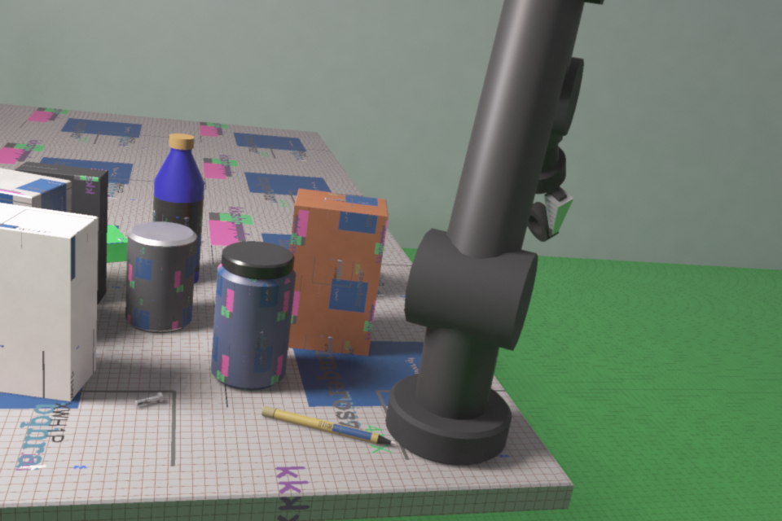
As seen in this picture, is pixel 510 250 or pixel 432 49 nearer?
pixel 510 250

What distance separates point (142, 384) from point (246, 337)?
0.115m

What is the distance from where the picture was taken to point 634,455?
2.398 m

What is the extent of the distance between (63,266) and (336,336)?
31.5 centimetres

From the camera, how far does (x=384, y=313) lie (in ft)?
3.352

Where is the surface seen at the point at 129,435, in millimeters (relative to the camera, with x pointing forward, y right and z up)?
(691, -230, -155)

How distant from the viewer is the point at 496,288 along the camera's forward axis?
66.8 cm

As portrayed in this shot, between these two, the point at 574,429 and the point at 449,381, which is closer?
the point at 449,381

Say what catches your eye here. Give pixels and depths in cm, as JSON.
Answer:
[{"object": "bolt", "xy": [156, 398], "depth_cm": 74.3}, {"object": "can", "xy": [160, 277], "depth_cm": 85.3}]

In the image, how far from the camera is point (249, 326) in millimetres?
760

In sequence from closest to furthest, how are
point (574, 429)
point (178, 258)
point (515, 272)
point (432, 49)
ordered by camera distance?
point (515, 272) < point (178, 258) < point (574, 429) < point (432, 49)

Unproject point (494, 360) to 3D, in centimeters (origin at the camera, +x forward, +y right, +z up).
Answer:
(72.2, 9.5, -9.2)

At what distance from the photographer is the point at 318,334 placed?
2.909ft

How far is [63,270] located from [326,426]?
0.274 m

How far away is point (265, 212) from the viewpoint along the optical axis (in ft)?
4.455

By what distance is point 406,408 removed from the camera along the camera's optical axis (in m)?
0.733

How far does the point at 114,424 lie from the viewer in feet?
2.309

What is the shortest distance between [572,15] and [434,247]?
23.5cm
